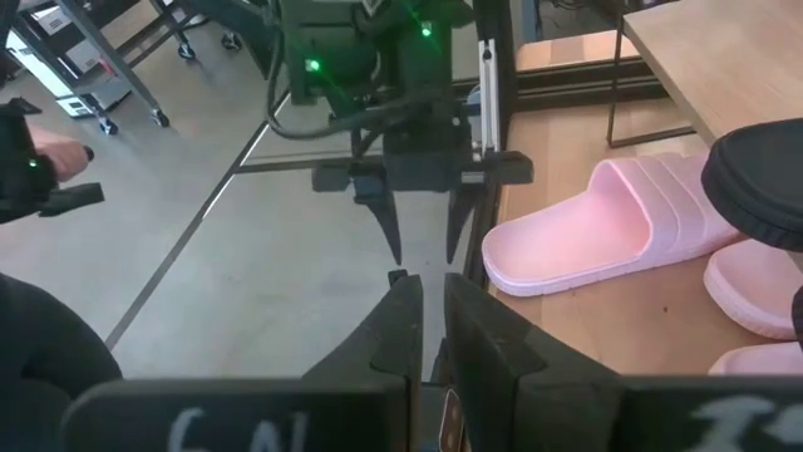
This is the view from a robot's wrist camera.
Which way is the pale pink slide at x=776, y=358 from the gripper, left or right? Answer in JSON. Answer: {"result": "right"}
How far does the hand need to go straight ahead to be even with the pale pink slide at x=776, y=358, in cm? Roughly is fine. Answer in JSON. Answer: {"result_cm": 12}
